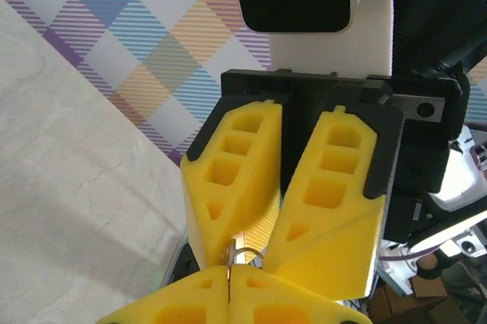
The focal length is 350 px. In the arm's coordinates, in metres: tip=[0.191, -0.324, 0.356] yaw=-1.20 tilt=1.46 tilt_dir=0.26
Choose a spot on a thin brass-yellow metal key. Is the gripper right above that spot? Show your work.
Thin brass-yellow metal key: pixel (230, 251)
Where the gripper would land: (229, 284)
Error right in the picture ≈ -0.002 m
Error up in the picture ≈ 0.008 m
Picture right, in the arm's axes = (cos(yaw), sin(yaw)) = (cos(-1.20), sin(-1.20)) = (0.362, -0.932)
Picture up, in the arm's axes = (-sin(yaw), cos(yaw)) = (0.932, 0.362)
Move = error right * picture right + error up * picture up = -0.002 * (0.362, -0.932) + 0.008 * (0.932, 0.362) = (0.007, 0.005) m
Goal = tip + move = (0.191, -0.324) + (0.007, 0.005) = (0.198, -0.319) m
Distance to move = sqrt(0.007^2 + 0.005^2) = 0.009 m
Lined up (within 0.02 m)? 0.009 < 0.02, so yes
